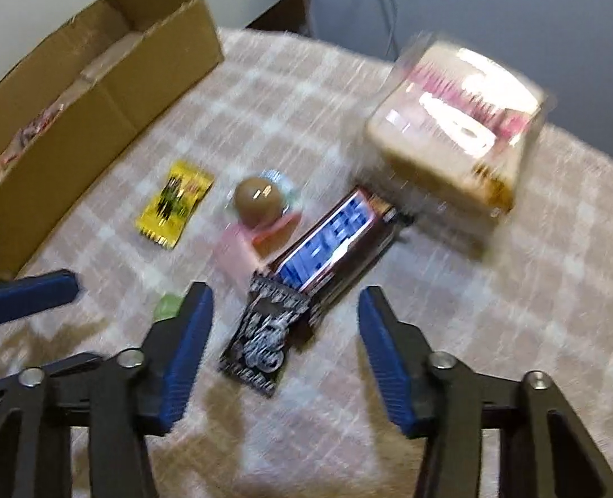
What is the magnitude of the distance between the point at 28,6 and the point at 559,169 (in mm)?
477

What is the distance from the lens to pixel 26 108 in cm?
24.1

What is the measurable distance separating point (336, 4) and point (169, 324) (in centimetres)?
71.4

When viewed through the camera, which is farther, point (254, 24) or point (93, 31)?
point (254, 24)

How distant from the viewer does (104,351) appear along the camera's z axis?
156 mm

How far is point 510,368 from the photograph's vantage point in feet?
0.433

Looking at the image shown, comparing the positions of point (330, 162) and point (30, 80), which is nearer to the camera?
point (330, 162)

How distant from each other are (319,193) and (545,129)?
158mm

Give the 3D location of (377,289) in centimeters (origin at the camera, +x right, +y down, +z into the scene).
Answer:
(2.5, 1.5, 12.1)

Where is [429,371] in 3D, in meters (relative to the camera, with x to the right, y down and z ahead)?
(0.031, 0.031, 0.079)

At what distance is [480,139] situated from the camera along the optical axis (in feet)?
0.471

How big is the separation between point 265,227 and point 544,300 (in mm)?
145

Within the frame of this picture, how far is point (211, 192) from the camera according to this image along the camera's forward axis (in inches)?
7.50

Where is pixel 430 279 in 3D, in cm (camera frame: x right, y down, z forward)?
(5.8, 1.5, 15.5)

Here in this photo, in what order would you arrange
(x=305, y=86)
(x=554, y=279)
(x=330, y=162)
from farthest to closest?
(x=305, y=86), (x=330, y=162), (x=554, y=279)

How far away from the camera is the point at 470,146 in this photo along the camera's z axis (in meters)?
0.143

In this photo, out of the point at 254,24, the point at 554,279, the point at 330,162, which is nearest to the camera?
the point at 554,279

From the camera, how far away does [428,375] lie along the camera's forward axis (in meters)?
0.079

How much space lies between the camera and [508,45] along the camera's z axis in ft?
1.466

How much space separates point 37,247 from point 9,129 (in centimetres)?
16.5

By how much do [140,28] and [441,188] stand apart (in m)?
0.340

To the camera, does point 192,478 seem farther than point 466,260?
No

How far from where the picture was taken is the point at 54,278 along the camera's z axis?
0.124m
